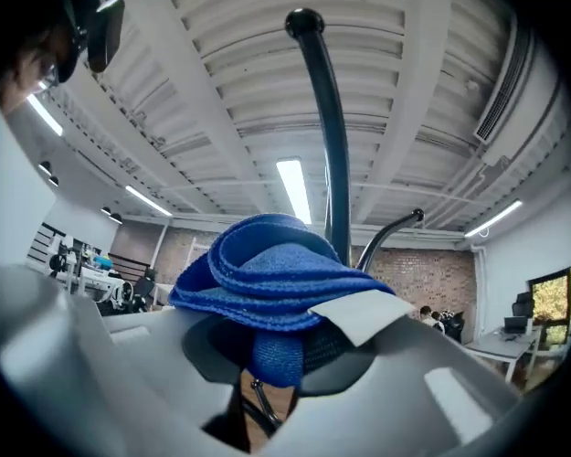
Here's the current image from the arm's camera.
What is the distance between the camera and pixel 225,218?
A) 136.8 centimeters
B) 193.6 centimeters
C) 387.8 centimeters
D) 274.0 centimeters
D
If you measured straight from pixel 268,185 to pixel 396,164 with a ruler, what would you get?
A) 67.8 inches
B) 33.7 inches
A
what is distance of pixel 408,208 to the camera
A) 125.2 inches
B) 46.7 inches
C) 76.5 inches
C
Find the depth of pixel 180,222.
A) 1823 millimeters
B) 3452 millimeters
B
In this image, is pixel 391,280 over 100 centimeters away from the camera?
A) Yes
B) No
A
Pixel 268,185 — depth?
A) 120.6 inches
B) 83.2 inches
B
